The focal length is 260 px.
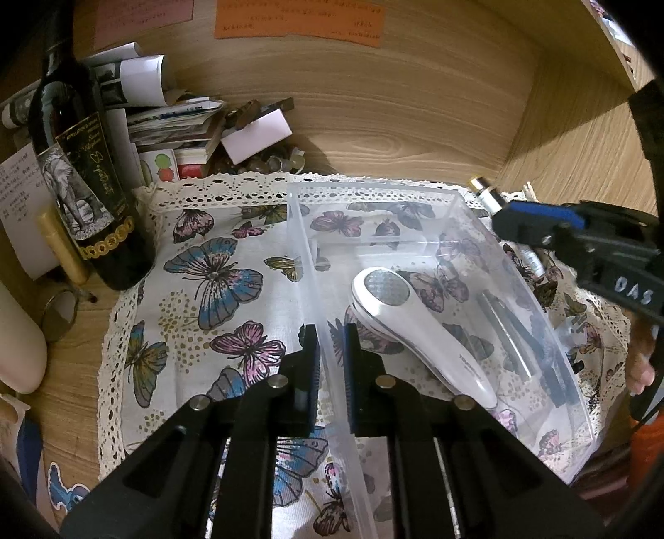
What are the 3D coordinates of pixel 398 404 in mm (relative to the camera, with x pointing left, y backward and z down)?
(-20, -66, 41)

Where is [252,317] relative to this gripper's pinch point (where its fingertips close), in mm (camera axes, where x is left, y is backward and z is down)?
(60, -52, 2)

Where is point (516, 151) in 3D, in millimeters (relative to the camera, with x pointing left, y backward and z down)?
(-358, -360, -225)

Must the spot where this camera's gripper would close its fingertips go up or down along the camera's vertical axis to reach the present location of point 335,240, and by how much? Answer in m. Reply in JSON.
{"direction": "up", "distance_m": 0.060}

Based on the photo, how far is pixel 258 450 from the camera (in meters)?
0.049

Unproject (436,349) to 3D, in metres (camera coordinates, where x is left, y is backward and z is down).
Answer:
(-0.071, -0.157, 0.055)

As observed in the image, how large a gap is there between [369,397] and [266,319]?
0.125 meters

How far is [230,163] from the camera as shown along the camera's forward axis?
245 mm

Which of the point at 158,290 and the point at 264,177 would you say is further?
the point at 264,177

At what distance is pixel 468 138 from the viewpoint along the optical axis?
0.355m

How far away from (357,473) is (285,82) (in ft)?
1.191

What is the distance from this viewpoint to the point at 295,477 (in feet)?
0.355

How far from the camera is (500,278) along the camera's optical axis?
0.181 meters

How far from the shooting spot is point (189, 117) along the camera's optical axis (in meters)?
0.169

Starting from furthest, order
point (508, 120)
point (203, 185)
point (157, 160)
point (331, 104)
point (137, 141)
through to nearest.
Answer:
1. point (508, 120)
2. point (331, 104)
3. point (203, 185)
4. point (157, 160)
5. point (137, 141)

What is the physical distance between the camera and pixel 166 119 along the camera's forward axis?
0.161 metres

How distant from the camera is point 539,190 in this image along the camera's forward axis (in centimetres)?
33.0

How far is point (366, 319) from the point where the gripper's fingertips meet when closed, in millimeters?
53

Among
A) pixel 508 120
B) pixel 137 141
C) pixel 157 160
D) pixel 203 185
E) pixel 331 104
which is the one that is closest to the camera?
pixel 137 141

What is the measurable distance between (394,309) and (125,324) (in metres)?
0.220

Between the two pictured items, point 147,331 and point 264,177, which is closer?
point 147,331

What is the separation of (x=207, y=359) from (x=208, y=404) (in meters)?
0.105

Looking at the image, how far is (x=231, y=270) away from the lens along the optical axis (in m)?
0.209

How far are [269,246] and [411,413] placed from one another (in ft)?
0.659

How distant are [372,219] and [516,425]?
0.226m

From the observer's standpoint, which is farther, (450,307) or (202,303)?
(450,307)

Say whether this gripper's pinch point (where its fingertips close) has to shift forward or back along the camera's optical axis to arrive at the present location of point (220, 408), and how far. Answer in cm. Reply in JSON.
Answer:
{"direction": "back", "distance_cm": 6.4}
